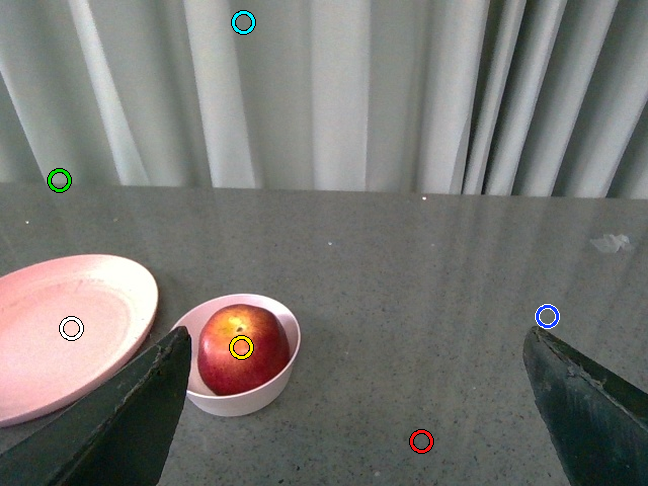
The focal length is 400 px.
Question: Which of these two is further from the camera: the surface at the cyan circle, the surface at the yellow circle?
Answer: the surface at the cyan circle

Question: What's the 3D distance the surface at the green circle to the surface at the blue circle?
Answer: 0.871 m

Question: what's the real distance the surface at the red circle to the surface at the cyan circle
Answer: 0.614 m

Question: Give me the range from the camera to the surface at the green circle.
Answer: 0.788 m

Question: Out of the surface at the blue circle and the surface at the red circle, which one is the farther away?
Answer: the surface at the blue circle

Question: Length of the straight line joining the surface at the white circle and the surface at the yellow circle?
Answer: 0.235 m

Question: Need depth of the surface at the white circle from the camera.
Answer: 0.442 m

